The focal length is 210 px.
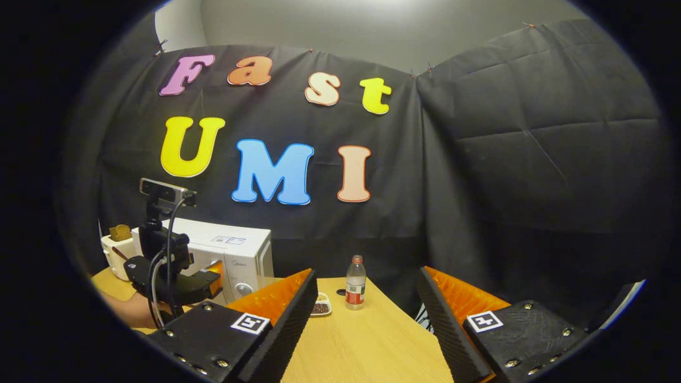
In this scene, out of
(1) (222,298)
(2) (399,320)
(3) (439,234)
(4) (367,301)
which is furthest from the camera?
(3) (439,234)

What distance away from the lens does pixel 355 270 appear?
1.851ft

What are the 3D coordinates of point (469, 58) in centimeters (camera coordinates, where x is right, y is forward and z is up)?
(64.1, 68.2, 79.4)

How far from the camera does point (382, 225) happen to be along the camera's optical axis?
0.94 m

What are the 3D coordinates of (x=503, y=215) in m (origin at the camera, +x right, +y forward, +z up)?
(0.625, 0.598, -0.112)

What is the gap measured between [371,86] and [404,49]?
0.72 metres

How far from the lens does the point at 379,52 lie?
1166 mm

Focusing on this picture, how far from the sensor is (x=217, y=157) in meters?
0.80

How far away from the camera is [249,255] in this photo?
0.43 metres

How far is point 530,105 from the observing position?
449mm

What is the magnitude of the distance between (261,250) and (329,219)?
0.42m

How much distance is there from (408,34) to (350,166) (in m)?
1.51

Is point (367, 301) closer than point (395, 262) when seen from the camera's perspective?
Yes

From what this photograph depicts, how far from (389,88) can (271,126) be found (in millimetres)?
716

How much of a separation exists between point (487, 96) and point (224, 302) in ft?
4.12

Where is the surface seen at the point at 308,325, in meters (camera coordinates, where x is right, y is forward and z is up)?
(-0.105, 0.455, -0.428)

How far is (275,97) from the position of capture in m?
0.88

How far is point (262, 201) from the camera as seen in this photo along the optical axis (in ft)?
2.77

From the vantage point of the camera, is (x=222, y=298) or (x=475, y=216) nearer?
(x=222, y=298)

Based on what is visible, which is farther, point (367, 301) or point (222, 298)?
point (367, 301)

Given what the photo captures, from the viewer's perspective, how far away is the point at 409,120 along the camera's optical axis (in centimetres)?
98.7

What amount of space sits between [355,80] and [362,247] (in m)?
1.02

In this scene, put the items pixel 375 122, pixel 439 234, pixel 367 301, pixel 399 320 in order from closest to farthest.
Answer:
pixel 399 320 < pixel 367 301 < pixel 439 234 < pixel 375 122
